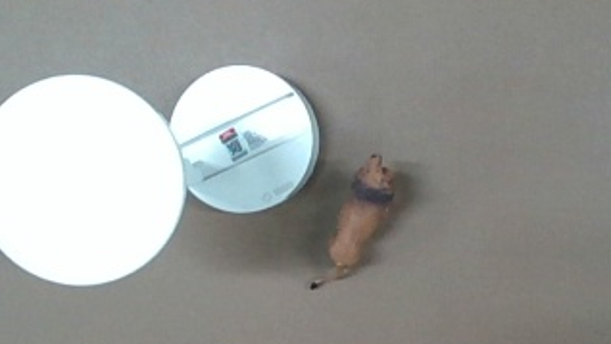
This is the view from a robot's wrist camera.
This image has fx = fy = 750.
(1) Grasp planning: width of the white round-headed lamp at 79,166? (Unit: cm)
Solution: 11.6 centimeters
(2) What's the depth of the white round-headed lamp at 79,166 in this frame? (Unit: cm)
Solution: 41.3 centimeters
